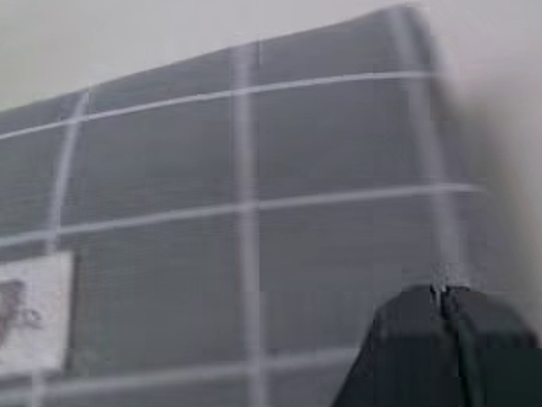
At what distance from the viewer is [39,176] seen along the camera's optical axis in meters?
0.158

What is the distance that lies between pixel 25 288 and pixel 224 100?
5.7 cm

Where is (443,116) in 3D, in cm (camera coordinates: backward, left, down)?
(-16.0, -4.0, -2.0)

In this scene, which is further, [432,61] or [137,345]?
[432,61]

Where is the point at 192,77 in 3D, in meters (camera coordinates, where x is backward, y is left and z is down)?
(-0.173, 0.018, -0.030)

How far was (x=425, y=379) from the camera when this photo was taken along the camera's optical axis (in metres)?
0.067

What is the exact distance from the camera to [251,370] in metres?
0.120

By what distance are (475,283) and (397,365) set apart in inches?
2.22

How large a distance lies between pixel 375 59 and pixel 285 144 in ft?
0.150

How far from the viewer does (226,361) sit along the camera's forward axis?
12.2cm

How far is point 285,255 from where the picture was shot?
132mm

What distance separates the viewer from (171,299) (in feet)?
0.433

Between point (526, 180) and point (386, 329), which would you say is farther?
point (526, 180)

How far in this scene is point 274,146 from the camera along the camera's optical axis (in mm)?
150

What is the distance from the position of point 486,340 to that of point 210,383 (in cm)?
6.3

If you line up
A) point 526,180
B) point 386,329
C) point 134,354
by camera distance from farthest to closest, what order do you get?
1. point 526,180
2. point 134,354
3. point 386,329

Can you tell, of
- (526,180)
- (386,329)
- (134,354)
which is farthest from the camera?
(526,180)

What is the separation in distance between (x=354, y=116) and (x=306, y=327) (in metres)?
0.053

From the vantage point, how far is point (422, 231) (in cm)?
13.0

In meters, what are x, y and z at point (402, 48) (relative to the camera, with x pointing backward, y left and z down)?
(-0.181, -0.034, -0.040)

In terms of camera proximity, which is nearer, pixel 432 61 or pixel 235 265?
pixel 235 265

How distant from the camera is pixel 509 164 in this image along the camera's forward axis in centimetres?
18.0

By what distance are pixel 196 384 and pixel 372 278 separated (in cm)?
3.6
